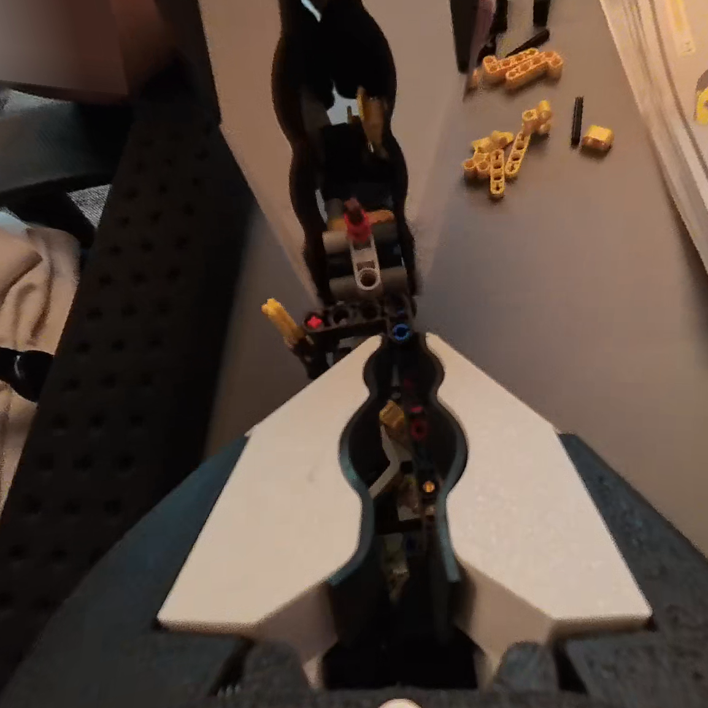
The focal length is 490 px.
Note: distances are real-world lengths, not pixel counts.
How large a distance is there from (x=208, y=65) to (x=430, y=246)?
0.083 m

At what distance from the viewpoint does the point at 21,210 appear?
1.663ft

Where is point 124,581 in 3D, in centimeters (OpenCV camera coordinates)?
(-3.1, 3.2, 7.1)

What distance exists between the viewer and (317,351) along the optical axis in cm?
15.0

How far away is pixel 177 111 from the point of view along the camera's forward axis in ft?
1.179

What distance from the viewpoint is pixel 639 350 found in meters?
0.212

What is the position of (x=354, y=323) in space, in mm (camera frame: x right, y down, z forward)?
(1, -8, 143)

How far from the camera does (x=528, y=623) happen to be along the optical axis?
2.33 inches

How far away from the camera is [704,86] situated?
25.7 cm

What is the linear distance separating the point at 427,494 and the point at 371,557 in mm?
62

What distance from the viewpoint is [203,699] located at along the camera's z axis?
55mm

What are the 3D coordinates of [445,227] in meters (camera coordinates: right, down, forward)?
(0.053, -0.069, 0.277)

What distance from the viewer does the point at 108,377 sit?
0.912ft

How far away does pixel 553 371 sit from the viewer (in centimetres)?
22.1
